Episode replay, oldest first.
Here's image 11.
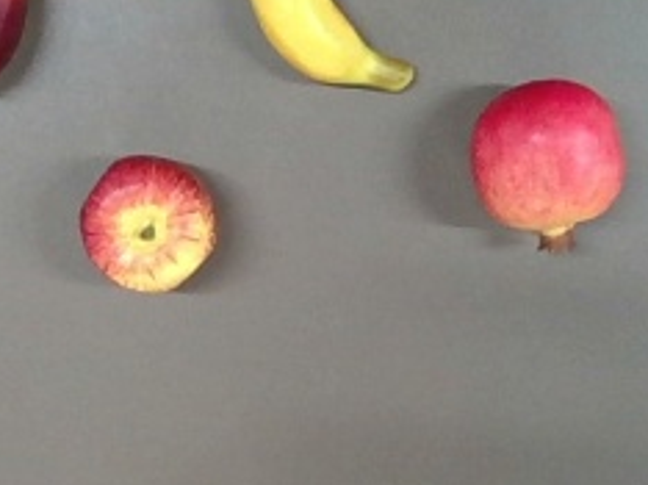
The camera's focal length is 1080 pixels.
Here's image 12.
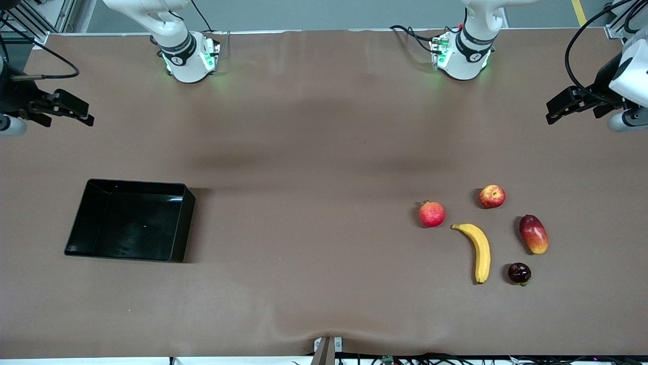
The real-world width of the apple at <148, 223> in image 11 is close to 7 centimetres.
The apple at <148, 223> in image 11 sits 55 centimetres from the camera.
